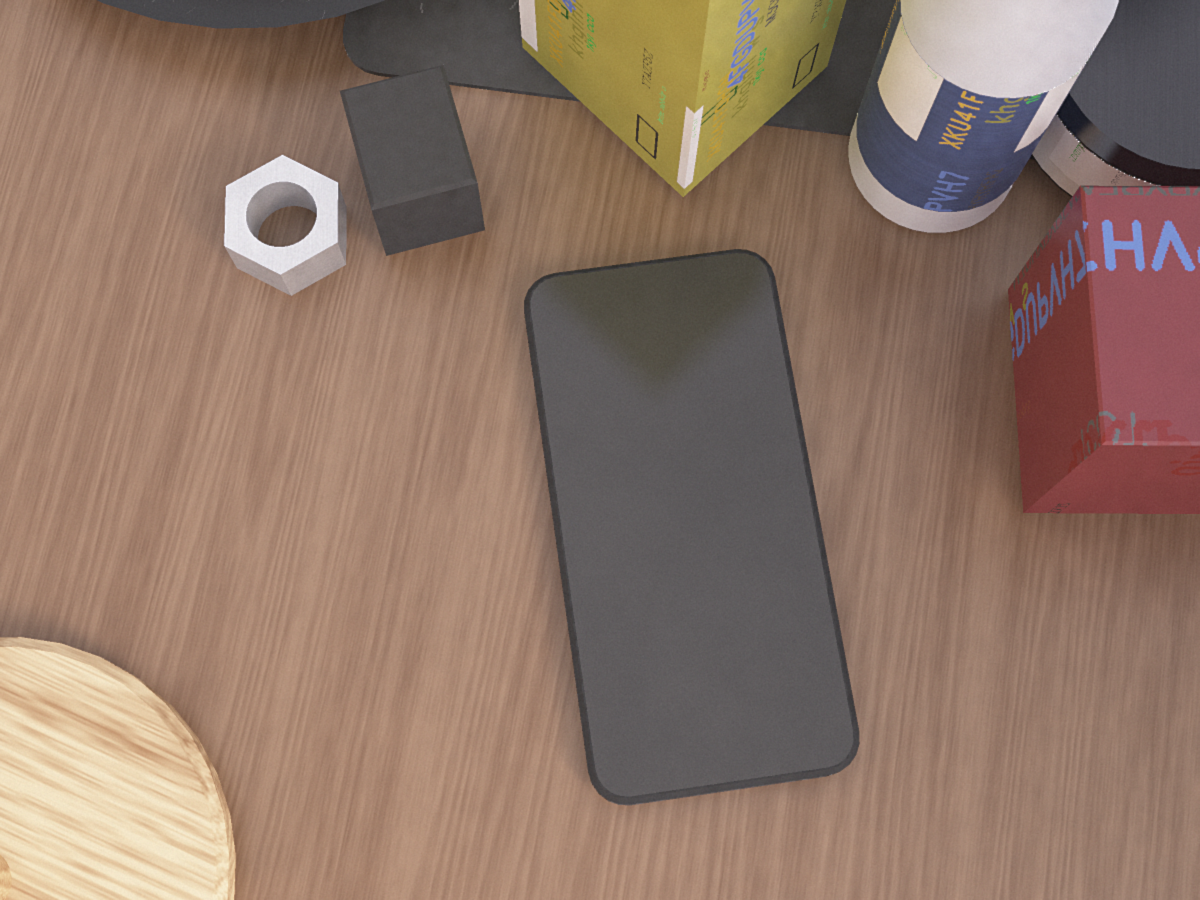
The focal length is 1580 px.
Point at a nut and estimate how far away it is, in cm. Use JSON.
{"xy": [272, 196], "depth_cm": 46.2}
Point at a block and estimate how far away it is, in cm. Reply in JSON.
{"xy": [414, 159], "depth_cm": 43.7}
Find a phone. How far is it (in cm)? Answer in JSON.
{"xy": [687, 529], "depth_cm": 43.7}
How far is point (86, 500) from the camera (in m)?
0.447
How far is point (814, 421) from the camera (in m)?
0.454
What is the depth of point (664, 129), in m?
0.443
